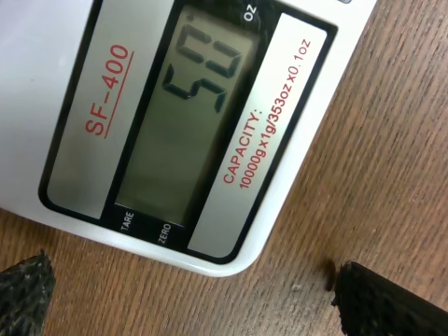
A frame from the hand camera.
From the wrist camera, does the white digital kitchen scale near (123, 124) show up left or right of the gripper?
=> left
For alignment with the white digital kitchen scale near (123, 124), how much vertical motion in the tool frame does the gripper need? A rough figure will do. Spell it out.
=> two inches up
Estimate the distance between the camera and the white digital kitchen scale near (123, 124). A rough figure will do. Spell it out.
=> three inches
